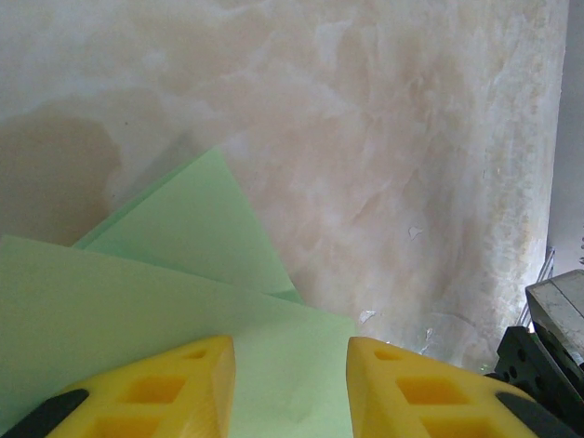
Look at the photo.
Between the surface at (471,182) and the surface at (225,107), the more distant from the lens is the surface at (471,182).
The surface at (213,345) is at a depth of 8.3 cm.
The surface at (81,243) appears at a camera distance of 6.9 cm.
